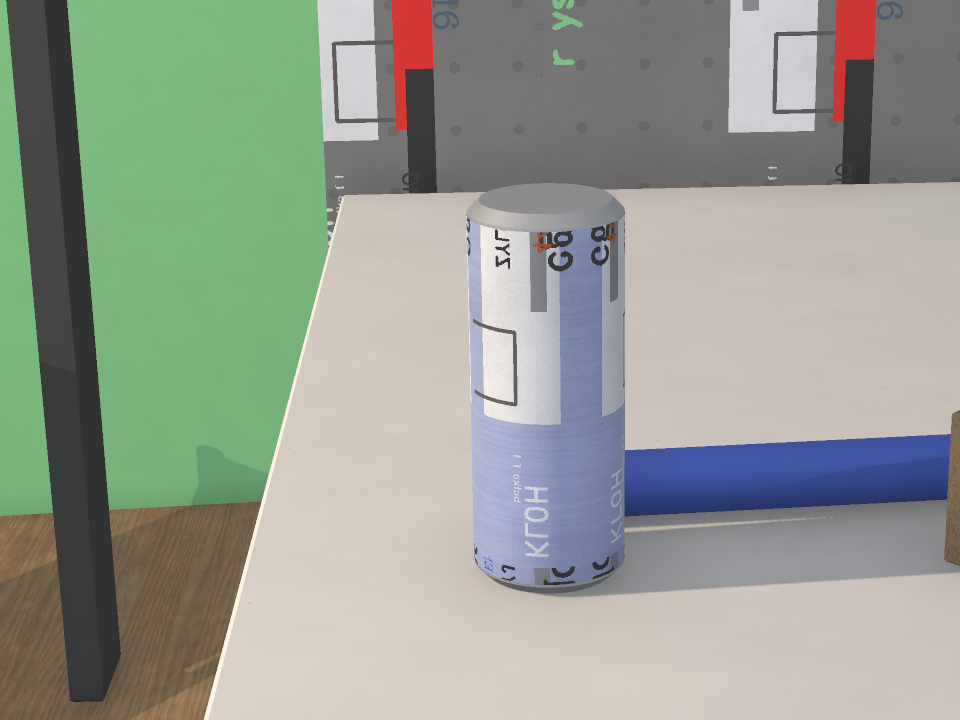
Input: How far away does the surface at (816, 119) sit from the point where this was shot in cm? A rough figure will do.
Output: I'd estimate 127 centimetres.
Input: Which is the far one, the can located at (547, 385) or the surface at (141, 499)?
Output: Probably the surface at (141, 499).
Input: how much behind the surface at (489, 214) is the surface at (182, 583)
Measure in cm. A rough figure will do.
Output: It's 235 centimetres farther away.
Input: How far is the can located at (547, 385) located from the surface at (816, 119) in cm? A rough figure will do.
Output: Looks like 64 centimetres.
